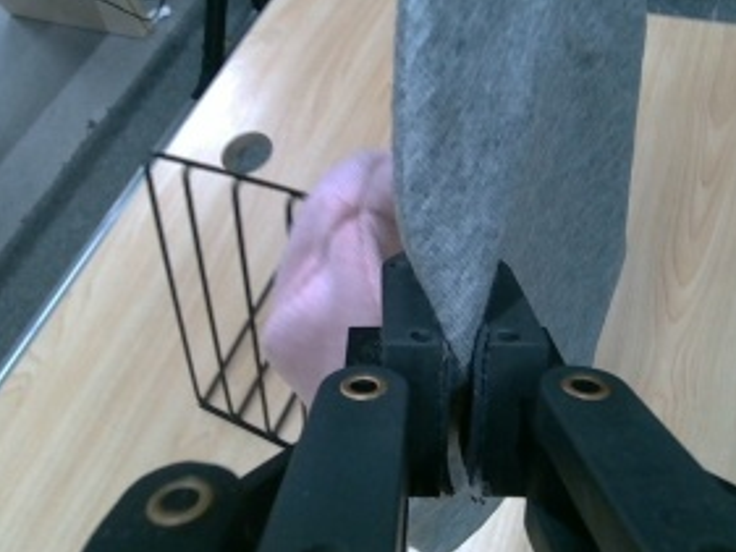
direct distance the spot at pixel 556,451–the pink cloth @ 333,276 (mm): 175
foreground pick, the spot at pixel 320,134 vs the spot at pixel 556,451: spot at pixel 556,451
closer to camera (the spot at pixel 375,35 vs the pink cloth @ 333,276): pink cloth @ 333,276
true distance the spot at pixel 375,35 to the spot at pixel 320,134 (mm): 132
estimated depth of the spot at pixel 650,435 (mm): 62
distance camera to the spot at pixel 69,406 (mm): 442
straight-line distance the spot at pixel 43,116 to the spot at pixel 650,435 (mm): 1765
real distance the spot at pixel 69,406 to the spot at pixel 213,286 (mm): 140
